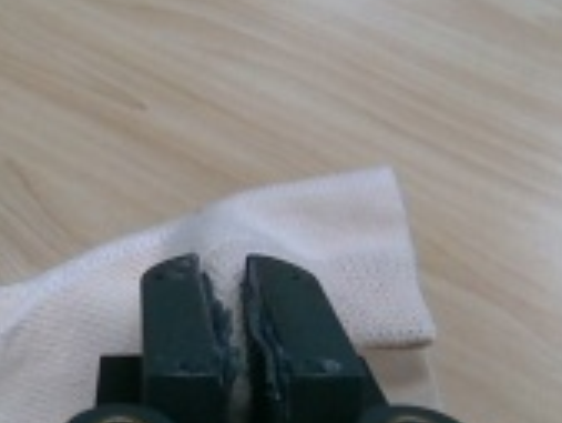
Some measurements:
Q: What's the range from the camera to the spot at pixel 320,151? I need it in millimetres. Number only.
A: 304
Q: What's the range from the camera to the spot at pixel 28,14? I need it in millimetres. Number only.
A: 354
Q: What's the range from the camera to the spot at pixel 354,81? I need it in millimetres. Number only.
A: 335
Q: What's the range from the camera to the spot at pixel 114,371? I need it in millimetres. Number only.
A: 77
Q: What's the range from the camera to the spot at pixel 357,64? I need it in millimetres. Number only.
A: 344
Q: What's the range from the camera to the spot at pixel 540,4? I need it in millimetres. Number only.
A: 386
